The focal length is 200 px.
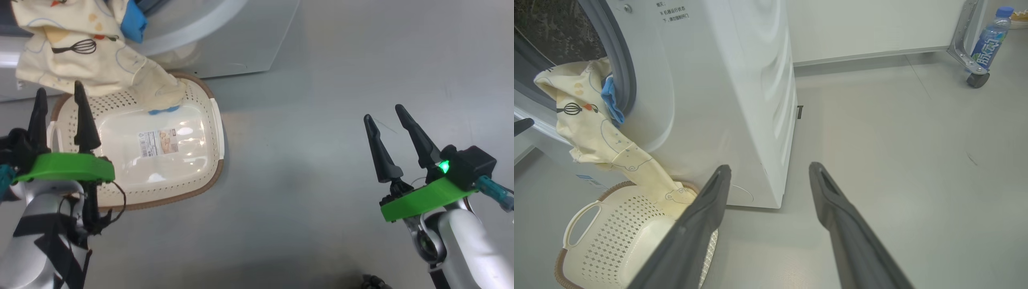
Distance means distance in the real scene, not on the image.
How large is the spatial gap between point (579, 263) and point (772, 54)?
0.589 m

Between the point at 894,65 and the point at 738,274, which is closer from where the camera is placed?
the point at 738,274

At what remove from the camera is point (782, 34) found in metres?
0.465

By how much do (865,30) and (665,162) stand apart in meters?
0.737

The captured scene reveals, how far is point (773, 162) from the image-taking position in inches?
15.27

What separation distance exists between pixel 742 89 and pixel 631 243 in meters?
0.536

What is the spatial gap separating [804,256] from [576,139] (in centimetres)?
45.5

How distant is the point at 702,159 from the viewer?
13.97 inches

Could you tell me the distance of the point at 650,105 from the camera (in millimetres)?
308

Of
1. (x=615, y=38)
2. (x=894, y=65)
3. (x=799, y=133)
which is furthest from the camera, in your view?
(x=894, y=65)

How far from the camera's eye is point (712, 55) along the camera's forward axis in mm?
207

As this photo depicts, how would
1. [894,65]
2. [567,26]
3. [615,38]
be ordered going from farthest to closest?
[894,65] > [567,26] > [615,38]

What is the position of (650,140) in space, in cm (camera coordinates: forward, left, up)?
(37.0, 23.0, 0.4)

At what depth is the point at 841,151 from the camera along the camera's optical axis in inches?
21.91

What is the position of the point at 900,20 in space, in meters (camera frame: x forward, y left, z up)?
(0.632, -0.427, 0.406)

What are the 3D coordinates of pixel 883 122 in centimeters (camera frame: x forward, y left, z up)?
(59.9, -34.3, 6.1)

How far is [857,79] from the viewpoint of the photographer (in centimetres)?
77.3

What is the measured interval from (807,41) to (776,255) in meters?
0.683

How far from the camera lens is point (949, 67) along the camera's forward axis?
706mm

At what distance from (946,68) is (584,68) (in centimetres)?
105.1

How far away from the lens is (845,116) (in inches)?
25.65

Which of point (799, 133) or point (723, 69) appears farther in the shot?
point (799, 133)

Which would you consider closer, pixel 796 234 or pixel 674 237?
pixel 674 237
